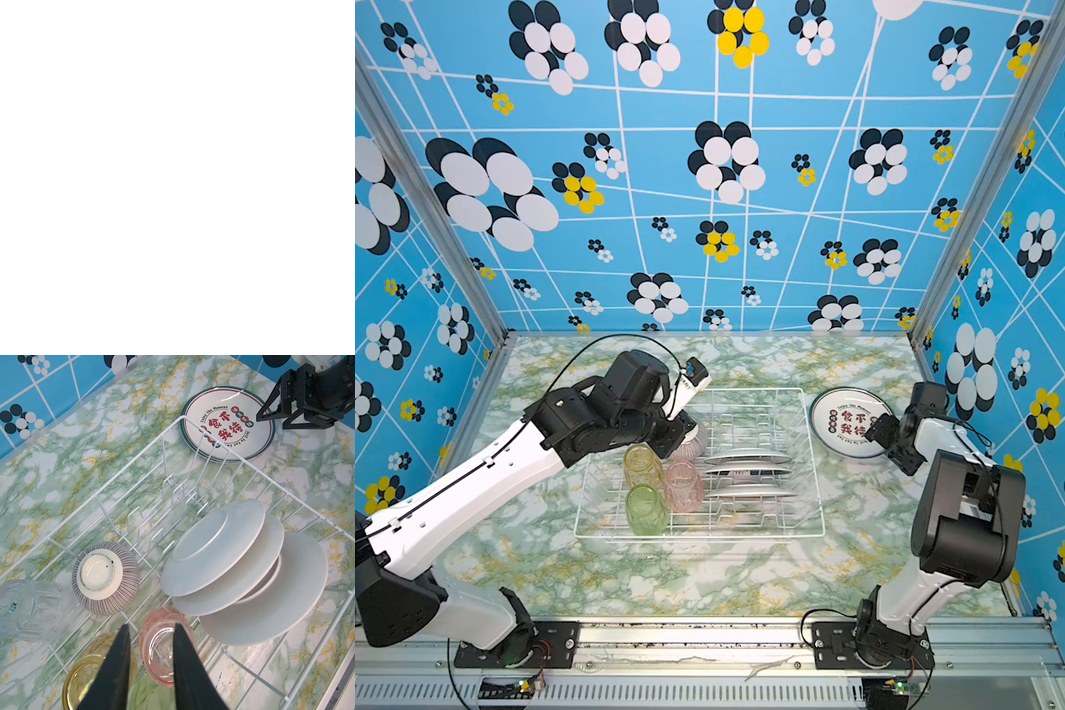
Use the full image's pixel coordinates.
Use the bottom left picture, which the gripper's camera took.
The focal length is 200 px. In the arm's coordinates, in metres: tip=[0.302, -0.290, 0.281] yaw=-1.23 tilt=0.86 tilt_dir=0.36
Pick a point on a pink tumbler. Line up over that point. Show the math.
Pink tumbler: at (156, 647)
Going straight down, the gripper lands at: (151, 619)
Error right in the image ~ 0.005 m
Error up in the image ~ -0.027 m
Image right, in the arm's axes = (cos(yaw), sin(yaw)) = (cos(-1.23), sin(-1.23)) = (0.334, -0.942)
Image up, in the arm's axes = (-sin(yaw), cos(yaw)) = (0.942, 0.334)
Move = error right * image right + error up * image up = 0.005 * (0.334, -0.942) + (-0.027) * (0.942, 0.334) = (-0.024, -0.014) m
Goal = tip + move = (0.302, -0.290) + (-0.024, -0.014) = (0.278, -0.304) m
Length of the move = sqrt((-0.024)**2 + (-0.014)**2) = 0.028 m
Lined up to begin with (within 0.02 m)? 0.028 >= 0.02, so no
